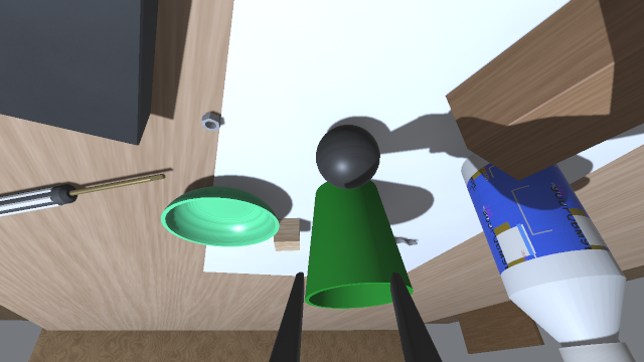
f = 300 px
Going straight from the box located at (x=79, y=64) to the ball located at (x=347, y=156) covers 12.5 centimeters.
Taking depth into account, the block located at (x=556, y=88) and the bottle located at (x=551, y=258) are 9.6 centimeters apart.
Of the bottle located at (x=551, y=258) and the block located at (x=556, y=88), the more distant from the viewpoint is the bottle.
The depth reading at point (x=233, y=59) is 15.0 centimeters.
